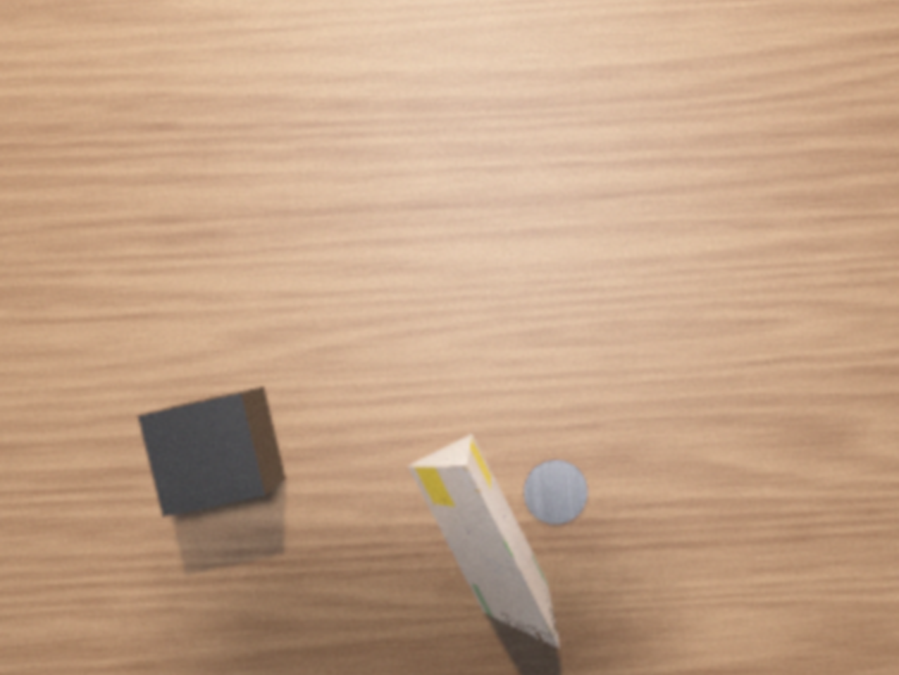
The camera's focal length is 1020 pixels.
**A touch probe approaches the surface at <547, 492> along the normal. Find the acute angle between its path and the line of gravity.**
around 0°

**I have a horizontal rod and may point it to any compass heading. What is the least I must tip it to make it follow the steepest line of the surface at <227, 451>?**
around 0°

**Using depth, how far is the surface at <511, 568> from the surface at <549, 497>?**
around 2.6 inches

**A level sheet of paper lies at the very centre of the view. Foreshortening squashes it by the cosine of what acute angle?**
around 3°

